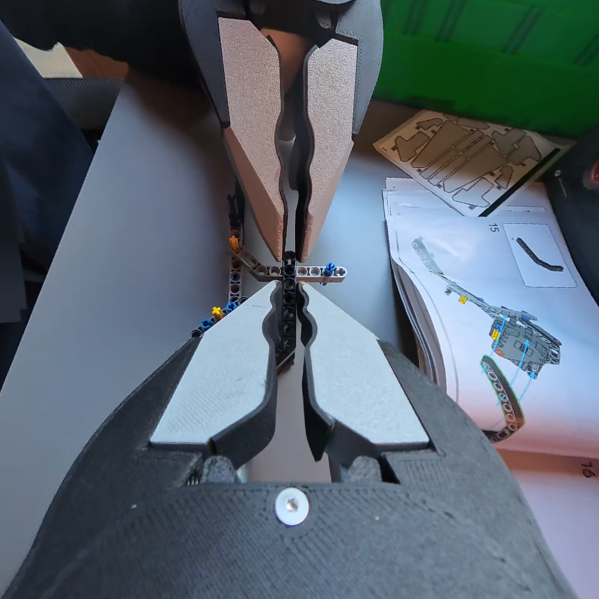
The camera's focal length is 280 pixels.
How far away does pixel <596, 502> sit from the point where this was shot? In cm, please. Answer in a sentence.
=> The distance from the camera to pixel <596, 502> is 15.3 centimetres.
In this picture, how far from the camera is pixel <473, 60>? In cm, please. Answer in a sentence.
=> From where the picture was taken, pixel <473, 60> is about 22.2 centimetres away.
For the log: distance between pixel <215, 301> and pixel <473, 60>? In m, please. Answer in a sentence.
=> In the real scene, pixel <215, 301> and pixel <473, 60> are separated by 0.258 metres, point to point.
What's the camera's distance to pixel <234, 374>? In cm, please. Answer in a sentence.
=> The z-distance from the camera to pixel <234, 374> is 8.0 centimetres.
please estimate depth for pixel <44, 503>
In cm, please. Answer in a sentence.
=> Pixel <44, 503> sits 14.5 centimetres from the camera.
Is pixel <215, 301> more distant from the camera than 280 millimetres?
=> no
